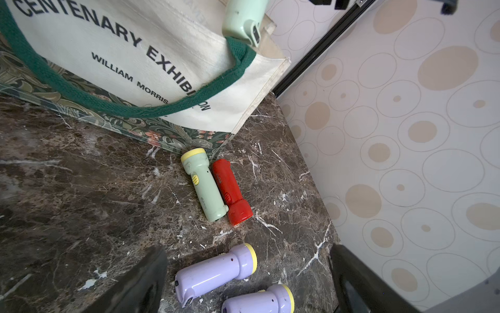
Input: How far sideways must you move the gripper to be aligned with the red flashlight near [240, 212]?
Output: The side offset from the fingertips to the red flashlight near [240, 212] works out to 1.3cm left.
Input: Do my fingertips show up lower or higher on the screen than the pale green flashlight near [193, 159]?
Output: The fingertips are lower in the picture.
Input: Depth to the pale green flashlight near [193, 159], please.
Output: The pale green flashlight near [193, 159] appears at a camera distance of 30.2cm.
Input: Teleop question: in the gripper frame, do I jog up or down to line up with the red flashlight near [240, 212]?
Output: For pointing at the red flashlight near [240, 212], the required vertical shift in the gripper frame is down.
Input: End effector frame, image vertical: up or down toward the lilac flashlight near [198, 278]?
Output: For pointing at the lilac flashlight near [198, 278], the required shift in the wrist image is down.
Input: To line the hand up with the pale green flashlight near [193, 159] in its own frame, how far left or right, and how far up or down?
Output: Aligning the claw with the pale green flashlight near [193, 159] in the gripper's frame takes 9.3cm left and 5.2cm down.
